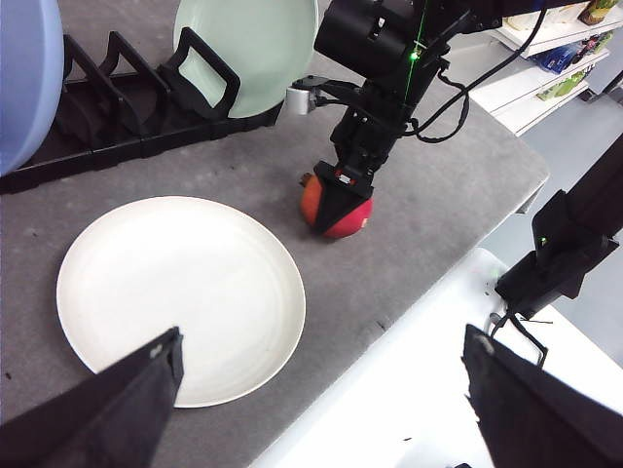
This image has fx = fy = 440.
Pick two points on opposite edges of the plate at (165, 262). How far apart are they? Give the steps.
True size ~ 20.1 cm
Edge pixels: (69, 250), (295, 345)
Size in the image = sqrt((295 - 69)**2 + (345 - 250)**2) = 245 px
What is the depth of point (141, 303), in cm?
37.2
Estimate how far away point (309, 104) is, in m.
0.42
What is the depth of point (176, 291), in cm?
39.3
